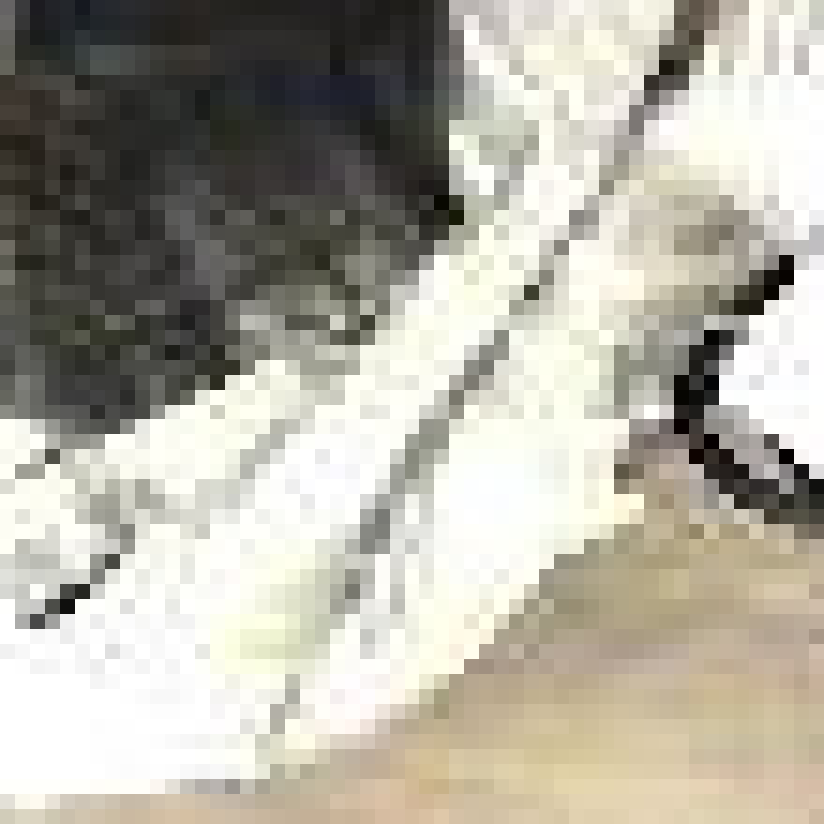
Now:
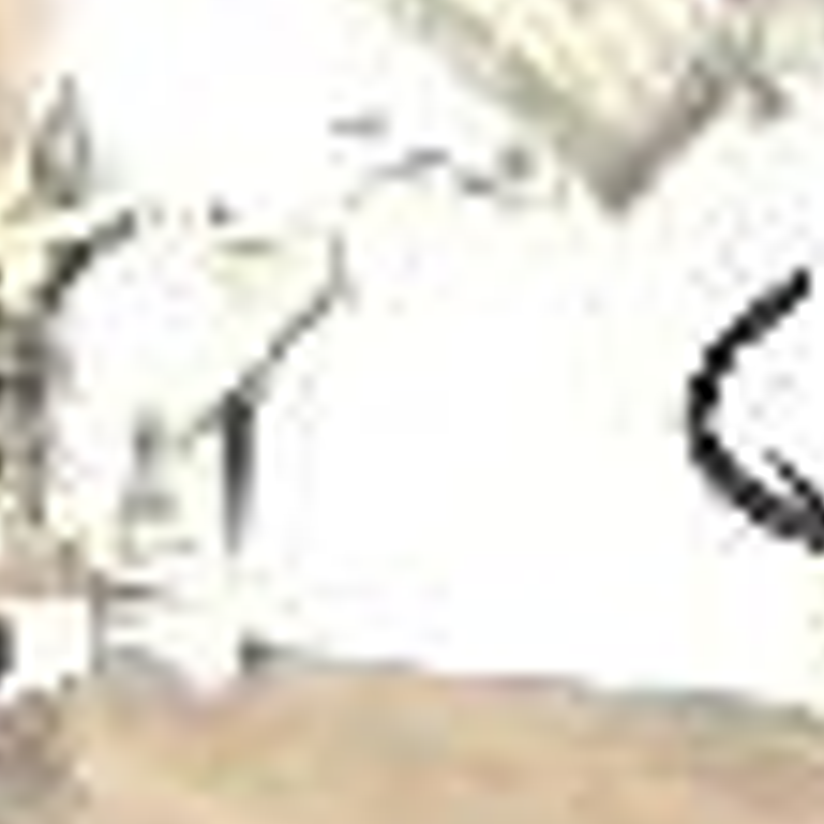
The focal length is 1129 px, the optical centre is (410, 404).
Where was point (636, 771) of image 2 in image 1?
out of view
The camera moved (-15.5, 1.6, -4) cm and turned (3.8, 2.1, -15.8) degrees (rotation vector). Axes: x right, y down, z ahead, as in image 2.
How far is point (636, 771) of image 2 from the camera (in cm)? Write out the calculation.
In image 1: out of view, so can't triangulate
Estimated depth ≈ 31.0 cm
